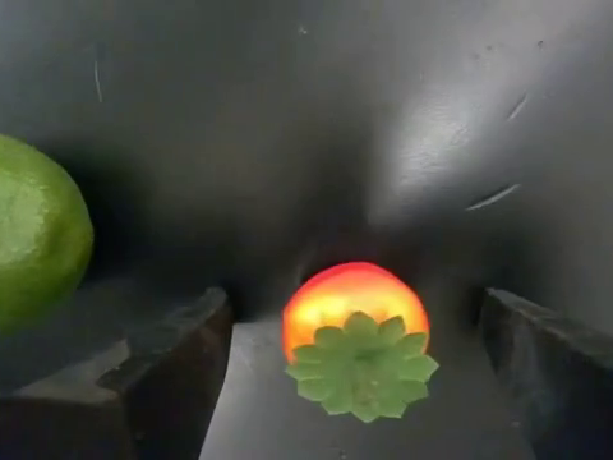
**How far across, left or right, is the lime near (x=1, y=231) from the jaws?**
Left: 0.069 metres

